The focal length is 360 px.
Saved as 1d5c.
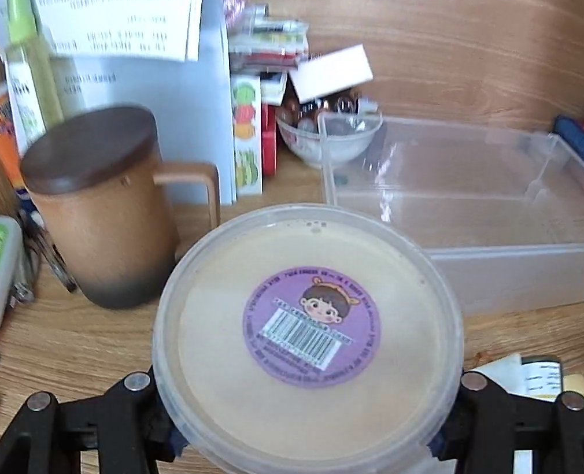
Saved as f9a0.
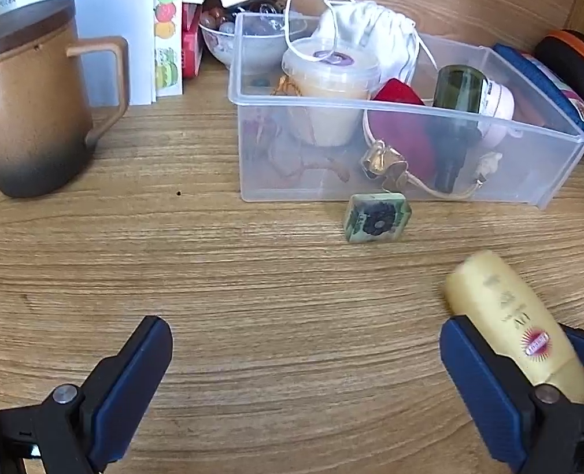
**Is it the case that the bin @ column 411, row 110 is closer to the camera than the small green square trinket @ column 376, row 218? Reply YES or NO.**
YES

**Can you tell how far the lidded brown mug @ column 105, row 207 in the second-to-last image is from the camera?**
The lidded brown mug @ column 105, row 207 in the second-to-last image has a depth from the camera of 168 millimeters.

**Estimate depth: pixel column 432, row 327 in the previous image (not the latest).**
Pixel column 432, row 327 in the previous image (not the latest) sits 75 millimeters from the camera.

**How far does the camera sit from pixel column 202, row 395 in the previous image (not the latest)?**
Measured from the camera, pixel column 202, row 395 in the previous image (not the latest) is 66 millimeters away.

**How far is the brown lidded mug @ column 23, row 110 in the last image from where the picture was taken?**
The camera sees the brown lidded mug @ column 23, row 110 in the last image at a depth of 147 millimeters.

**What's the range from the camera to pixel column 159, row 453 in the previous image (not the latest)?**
Pixel column 159, row 453 in the previous image (not the latest) is at a depth of 67 millimeters.

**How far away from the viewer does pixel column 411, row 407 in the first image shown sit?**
The camera sees pixel column 411, row 407 in the first image shown at a depth of 65 millimeters.

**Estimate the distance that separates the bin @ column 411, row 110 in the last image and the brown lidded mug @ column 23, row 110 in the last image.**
A string stretched from the bin @ column 411, row 110 in the last image to the brown lidded mug @ column 23, row 110 in the last image would measure 214 millimeters.

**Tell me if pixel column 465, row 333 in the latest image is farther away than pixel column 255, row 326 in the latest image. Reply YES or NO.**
NO

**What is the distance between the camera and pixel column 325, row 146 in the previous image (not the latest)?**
Pixel column 325, row 146 in the previous image (not the latest) sits 245 millimeters from the camera.

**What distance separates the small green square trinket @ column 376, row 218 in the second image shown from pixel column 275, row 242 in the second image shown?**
Between the small green square trinket @ column 376, row 218 in the second image shown and pixel column 275, row 242 in the second image shown, the distance is 58 millimeters.

